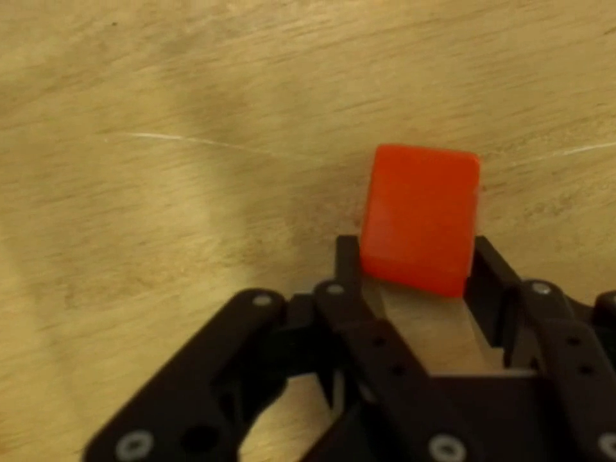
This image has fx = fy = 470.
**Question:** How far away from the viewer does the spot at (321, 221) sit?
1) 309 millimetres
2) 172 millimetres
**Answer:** 2)

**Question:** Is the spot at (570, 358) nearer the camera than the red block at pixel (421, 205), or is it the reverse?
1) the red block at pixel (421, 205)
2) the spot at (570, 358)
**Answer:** 2)

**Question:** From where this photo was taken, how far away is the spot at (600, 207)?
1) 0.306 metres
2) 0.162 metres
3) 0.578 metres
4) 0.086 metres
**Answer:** 2)

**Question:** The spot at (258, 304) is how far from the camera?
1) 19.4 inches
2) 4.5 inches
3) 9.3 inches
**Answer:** 2)

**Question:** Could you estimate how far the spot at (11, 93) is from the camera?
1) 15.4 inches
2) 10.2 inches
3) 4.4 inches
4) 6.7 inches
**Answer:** 4)

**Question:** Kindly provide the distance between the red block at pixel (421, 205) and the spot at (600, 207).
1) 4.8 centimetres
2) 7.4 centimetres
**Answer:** 2)

